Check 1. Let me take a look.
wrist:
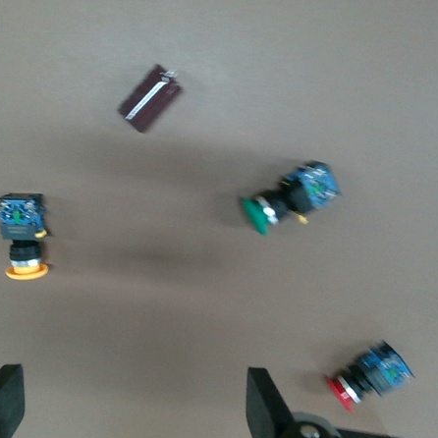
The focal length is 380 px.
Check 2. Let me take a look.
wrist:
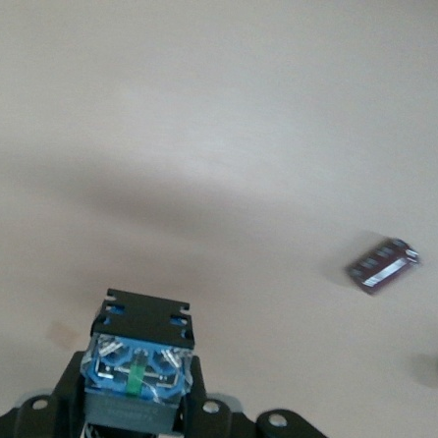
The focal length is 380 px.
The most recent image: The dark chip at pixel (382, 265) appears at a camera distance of 33.4 cm.
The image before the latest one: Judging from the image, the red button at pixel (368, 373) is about 7.7 cm long.
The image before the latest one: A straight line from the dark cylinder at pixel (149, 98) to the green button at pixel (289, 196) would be 14.7 cm long.
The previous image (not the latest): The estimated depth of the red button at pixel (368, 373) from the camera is 39.4 cm.
